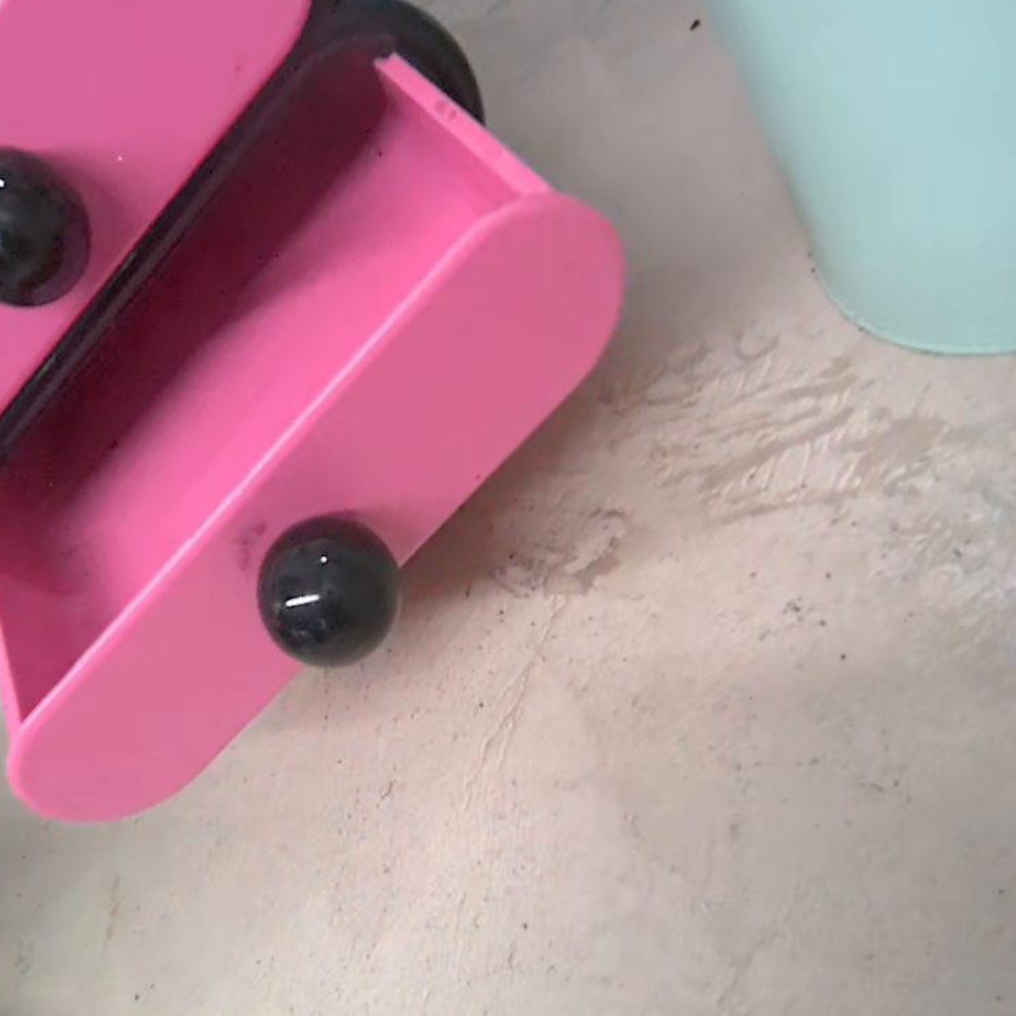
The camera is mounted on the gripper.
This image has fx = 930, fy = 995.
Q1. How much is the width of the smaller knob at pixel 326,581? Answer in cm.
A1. 2.8

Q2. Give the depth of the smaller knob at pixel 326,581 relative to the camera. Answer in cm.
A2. 18.8

